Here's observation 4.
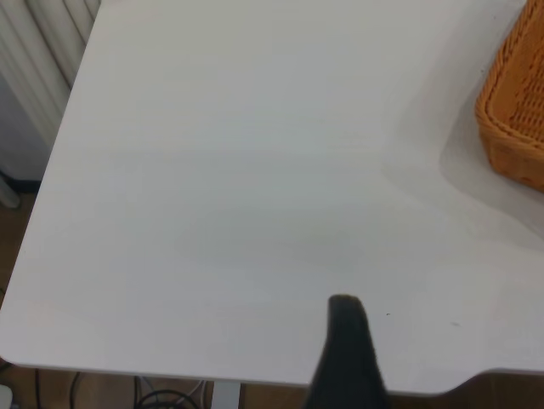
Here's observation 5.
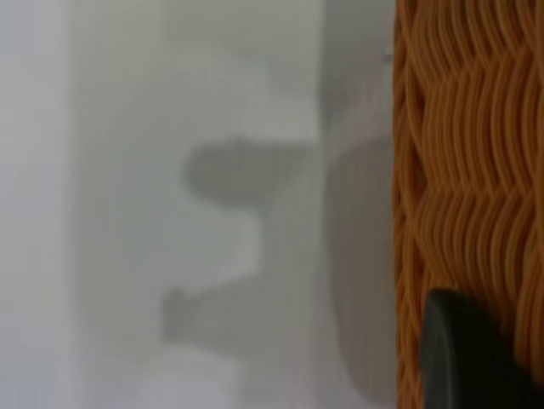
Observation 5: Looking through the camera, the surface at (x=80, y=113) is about 0.25m away.
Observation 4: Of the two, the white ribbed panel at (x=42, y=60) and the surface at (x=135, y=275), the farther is the white ribbed panel at (x=42, y=60).
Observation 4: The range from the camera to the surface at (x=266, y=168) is 0.55m.
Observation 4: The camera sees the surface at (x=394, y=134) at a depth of 0.57m.
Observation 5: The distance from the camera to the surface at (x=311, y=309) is 0.25m.
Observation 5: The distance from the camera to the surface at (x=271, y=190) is 0.25m.
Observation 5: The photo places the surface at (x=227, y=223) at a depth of 0.25m.
